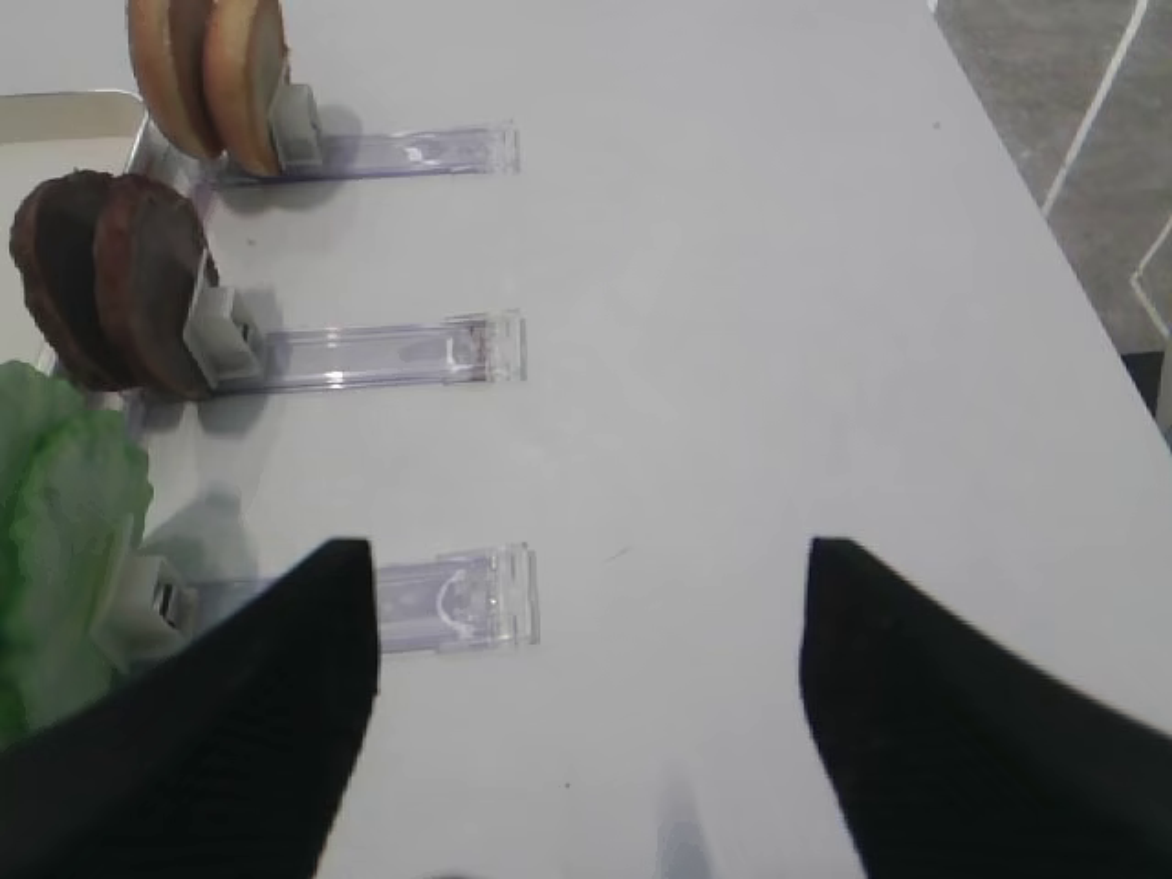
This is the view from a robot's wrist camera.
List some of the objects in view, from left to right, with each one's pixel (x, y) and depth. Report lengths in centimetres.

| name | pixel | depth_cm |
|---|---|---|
| white tray | [43, 136] | 51.5 |
| green toy lettuce | [74, 482] | 27.5 |
| clear plastic holder | [304, 152] | 48.4 |
| clear plastic holder | [471, 348] | 41.7 |
| clear plastic holder | [475, 599] | 34.3 |

